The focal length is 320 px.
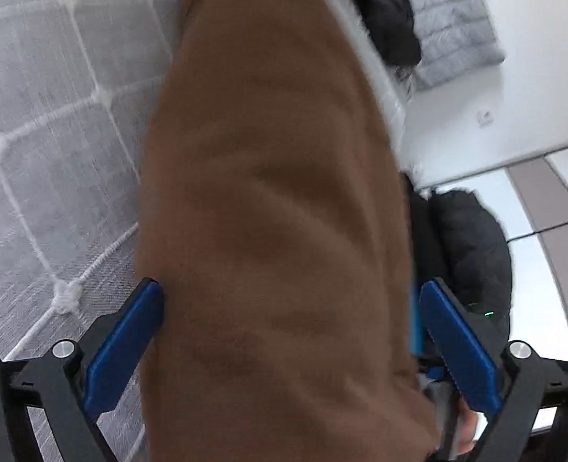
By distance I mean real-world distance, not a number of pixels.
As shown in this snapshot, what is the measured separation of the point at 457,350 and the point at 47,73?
21.2 cm

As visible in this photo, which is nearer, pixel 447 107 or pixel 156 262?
pixel 156 262

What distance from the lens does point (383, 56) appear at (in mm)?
1102

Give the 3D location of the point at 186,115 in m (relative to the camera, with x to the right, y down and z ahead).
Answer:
(-0.047, -0.054, 0.142)

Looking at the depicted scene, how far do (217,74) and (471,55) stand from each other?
1.887 metres

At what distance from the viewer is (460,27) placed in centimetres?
133.2

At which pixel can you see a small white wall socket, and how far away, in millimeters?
(484, 117), 1609 millimeters

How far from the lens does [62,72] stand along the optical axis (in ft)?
0.414

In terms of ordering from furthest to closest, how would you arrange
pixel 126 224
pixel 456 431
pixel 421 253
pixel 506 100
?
pixel 506 100 > pixel 421 253 > pixel 456 431 > pixel 126 224

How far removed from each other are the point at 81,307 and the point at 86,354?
0.243 feet

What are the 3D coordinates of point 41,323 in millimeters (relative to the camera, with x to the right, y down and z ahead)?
(-107, 44, 110)

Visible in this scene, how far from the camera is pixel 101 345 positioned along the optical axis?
7.5 centimetres

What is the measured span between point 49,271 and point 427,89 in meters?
2.007

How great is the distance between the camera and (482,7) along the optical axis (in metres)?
1.208

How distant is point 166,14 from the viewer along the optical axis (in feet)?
0.629

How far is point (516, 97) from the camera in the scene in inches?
56.43

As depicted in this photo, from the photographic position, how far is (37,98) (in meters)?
0.117

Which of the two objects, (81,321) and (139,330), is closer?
(139,330)
